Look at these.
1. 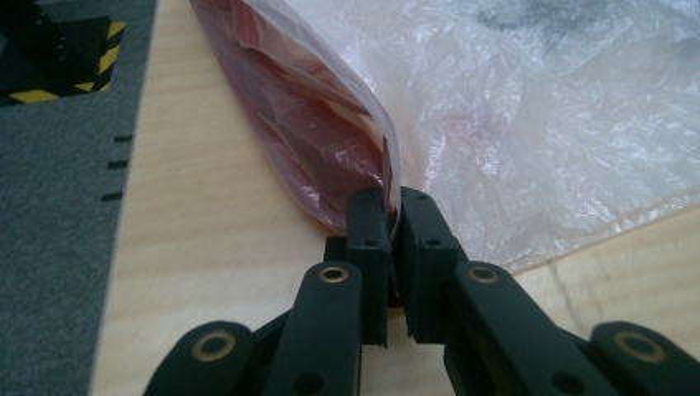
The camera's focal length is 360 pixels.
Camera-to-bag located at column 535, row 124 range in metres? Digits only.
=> 0.149
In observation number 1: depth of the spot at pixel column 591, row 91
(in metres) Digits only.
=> 0.156
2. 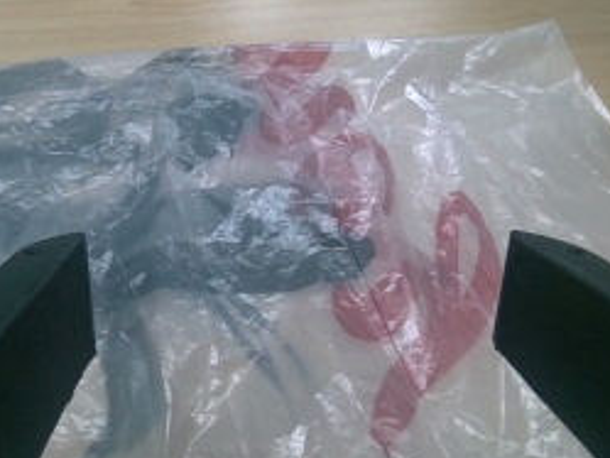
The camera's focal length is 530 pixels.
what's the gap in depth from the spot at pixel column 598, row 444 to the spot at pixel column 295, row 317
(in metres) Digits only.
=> 0.081
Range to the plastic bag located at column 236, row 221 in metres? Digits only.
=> 0.179
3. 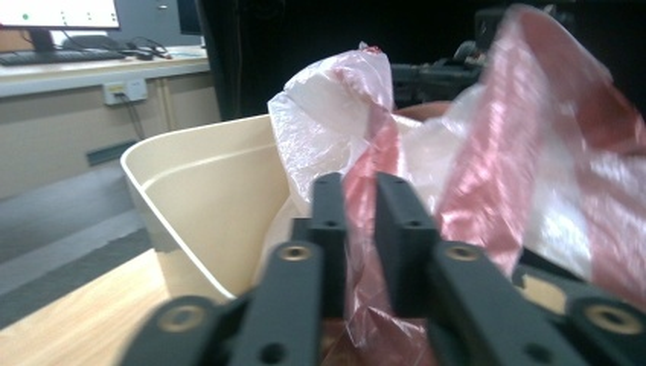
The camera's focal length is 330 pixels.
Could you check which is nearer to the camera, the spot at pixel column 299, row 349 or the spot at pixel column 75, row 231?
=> spot at pixel column 299, row 349
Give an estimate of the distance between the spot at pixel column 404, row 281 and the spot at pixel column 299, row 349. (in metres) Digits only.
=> 0.041
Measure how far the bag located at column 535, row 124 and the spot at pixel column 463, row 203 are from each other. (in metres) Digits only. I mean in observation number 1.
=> 0.051
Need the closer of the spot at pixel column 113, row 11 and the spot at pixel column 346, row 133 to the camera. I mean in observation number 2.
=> spot at pixel column 346, row 133
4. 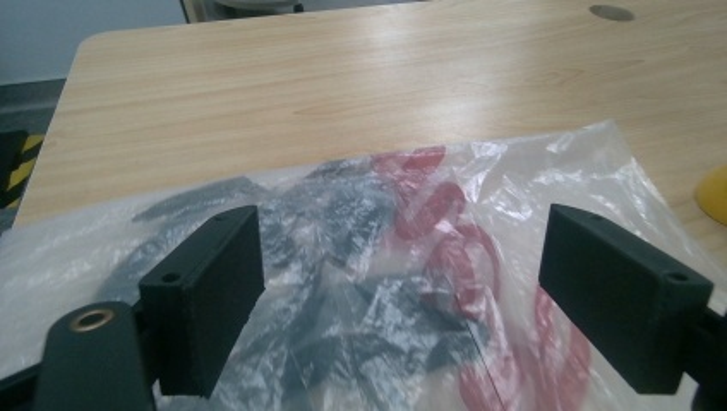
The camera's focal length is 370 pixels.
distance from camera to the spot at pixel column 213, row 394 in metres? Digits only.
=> 0.139
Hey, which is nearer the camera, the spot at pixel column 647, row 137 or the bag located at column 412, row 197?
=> bag located at column 412, row 197
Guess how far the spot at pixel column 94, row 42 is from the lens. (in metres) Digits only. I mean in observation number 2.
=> 0.243
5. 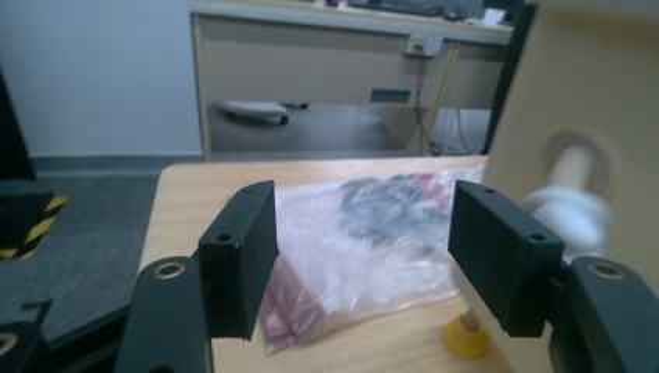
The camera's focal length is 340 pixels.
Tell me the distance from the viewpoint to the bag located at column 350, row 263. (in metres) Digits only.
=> 0.371
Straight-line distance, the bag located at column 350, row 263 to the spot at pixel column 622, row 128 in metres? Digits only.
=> 0.275
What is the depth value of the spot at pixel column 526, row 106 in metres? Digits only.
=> 0.184
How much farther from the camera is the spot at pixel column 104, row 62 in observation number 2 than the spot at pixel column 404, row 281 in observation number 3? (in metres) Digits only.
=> 0.137
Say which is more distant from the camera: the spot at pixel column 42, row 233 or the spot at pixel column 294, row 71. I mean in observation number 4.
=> spot at pixel column 294, row 71
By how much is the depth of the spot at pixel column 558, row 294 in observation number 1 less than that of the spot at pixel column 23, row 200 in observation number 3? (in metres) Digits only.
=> 1.596
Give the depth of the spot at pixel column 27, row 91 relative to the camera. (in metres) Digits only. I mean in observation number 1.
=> 1.002
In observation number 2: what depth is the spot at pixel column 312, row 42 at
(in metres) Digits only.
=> 0.249
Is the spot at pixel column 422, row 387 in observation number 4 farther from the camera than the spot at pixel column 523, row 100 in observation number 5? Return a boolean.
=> false
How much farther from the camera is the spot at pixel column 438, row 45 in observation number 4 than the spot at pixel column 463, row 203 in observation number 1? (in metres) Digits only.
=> 0.221
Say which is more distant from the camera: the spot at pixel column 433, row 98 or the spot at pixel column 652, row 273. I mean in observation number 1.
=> spot at pixel column 433, row 98
